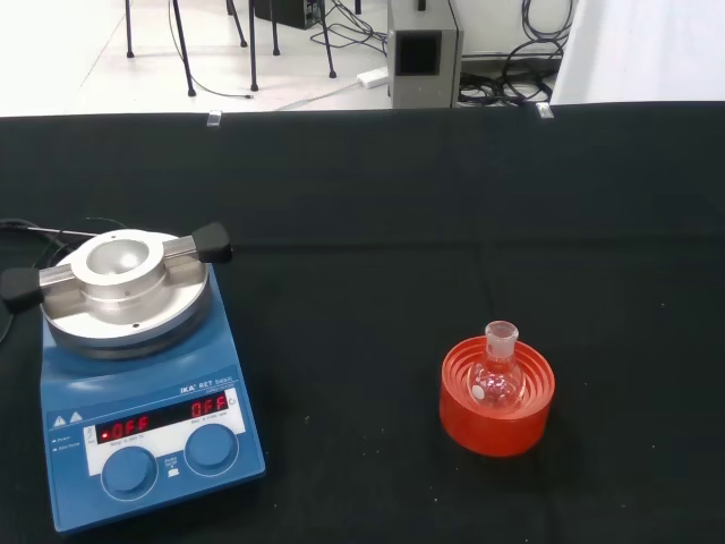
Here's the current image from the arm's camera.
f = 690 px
<question>How far does the camera sit from the blue magnetic stirrer located at 147,435? Round it. Tell me briefly.</question>
<answer>Somewhere near 0.6 meters.</answer>
<question>Would you say point 536,90 or point 223,325 is farther from the camera? Tell me briefly.</question>
<answer>Point 536,90, it's more distant.</answer>
<question>Report the depth value at point 74,243. Round it. Tell me briefly.</question>
<answer>It's roughly 0.8 meters from the lens.</answer>
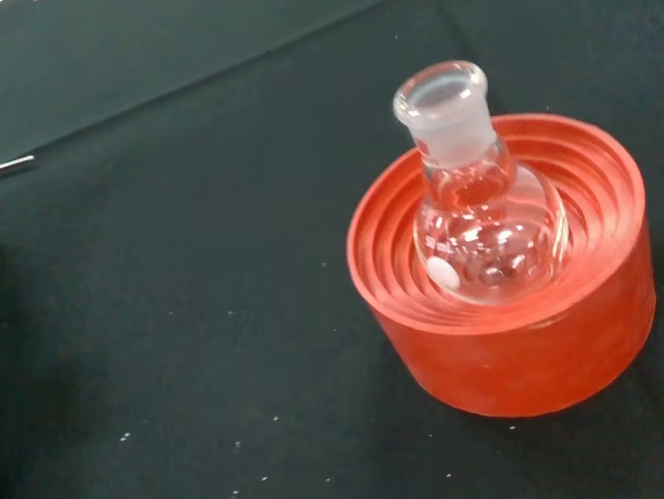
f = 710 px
<question>How far does the camera sit from point 75,241? Round it. Tell me briefly.</question>
<answer>Somewhere near 0.4 meters.</answer>
<question>Would you say point 37,239 or point 509,469 is farther from the camera? Tell me briefly.</question>
<answer>Point 37,239, it's more distant.</answer>
<question>Report the depth value at the small white pellet located at 439,274. Round it. Tell me briefly.</question>
<answer>It's roughly 0.2 meters from the lens.</answer>
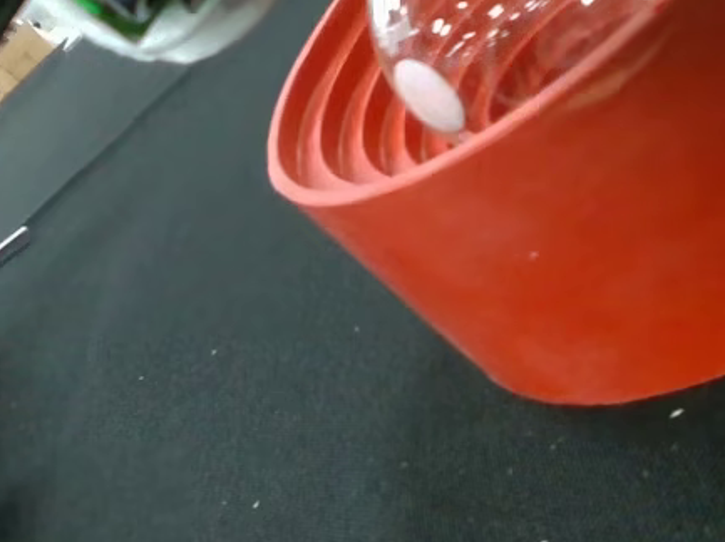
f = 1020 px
<question>How far does the camera sit from point 64,116? Round it. Tell me briefly.</question>
<answer>Somewhere near 0.6 meters.</answer>
<question>Would you say point 551,166 or point 141,79 is farther from the camera? Tell me briefly.</question>
<answer>Point 141,79, it's more distant.</answer>
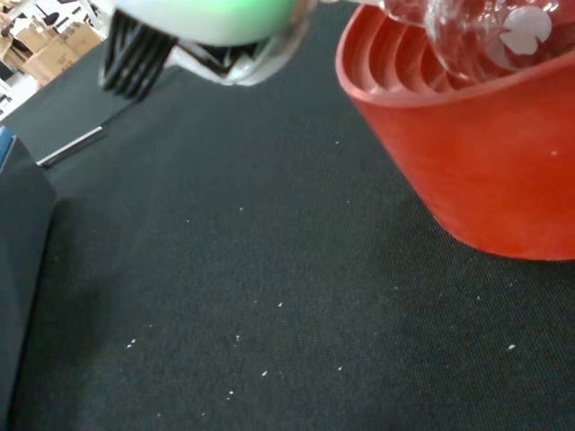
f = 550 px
<question>How far does the camera sit from the stand located at 477,162? Round it. Tell me briefly.</question>
<answer>Somewhere near 0.1 meters.</answer>
<question>Would you say point 243,222 or point 400,306 is farther from the camera? Tell me briefly.</question>
<answer>Point 243,222, it's more distant.</answer>
